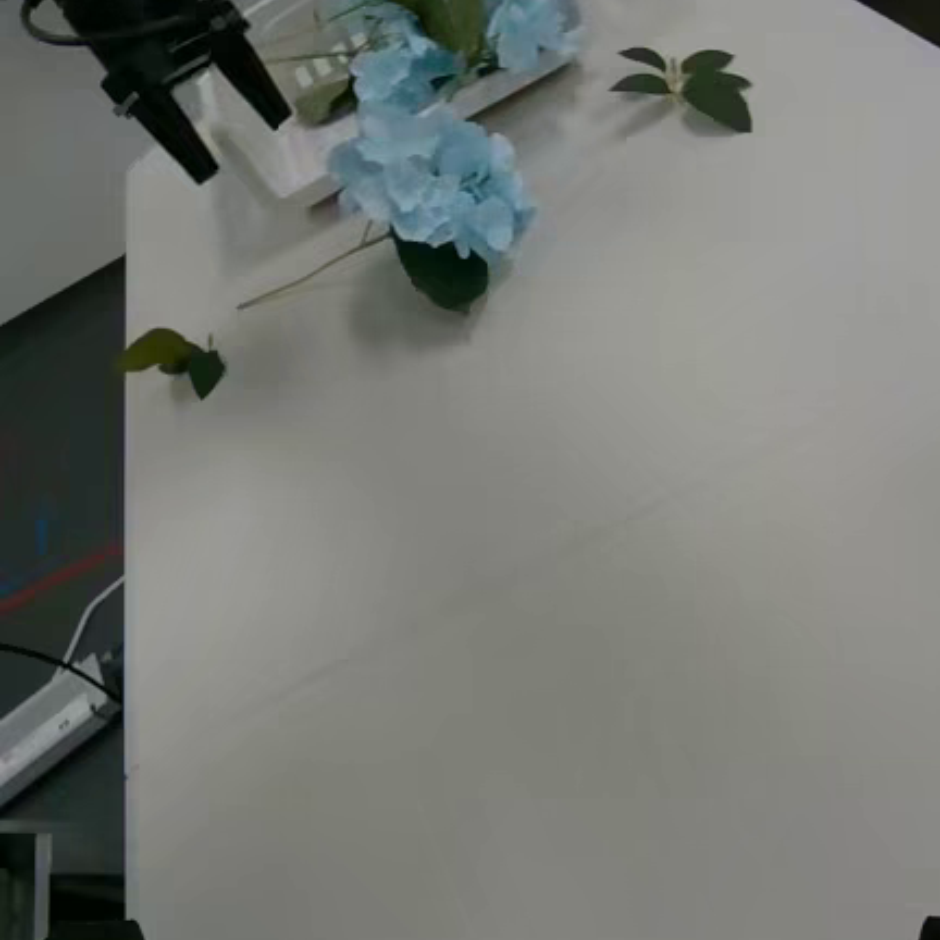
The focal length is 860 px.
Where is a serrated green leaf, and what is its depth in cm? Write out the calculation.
Pixel: (444, 275)
Opposite edges: (398, 256), (484, 292)
Size in pixels = sqrt((484 - 398)^2 + (292 - 256)^2) = 93 px
Actual size: about 7.3 cm
Depth = focal length * actual size / size in pixels = 860 * 7.3 / 93 = 67.5 cm
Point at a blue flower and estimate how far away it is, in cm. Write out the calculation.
Pixel: (436, 179)
Opposite edges: (355, 138), (527, 224)
Size in pixels = sqrt((527 - 355)^2 + (224 - 138)^2) = 192 px
Actual size: about 14.3 cm
Depth = focal length * actual size / size in pixels = 860 * 14.3 / 192 = 64.1 cm
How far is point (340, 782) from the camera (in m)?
0.478
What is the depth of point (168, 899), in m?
0.476
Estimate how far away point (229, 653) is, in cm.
56.2
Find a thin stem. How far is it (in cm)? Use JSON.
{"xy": [283, 290], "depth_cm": 78.8}
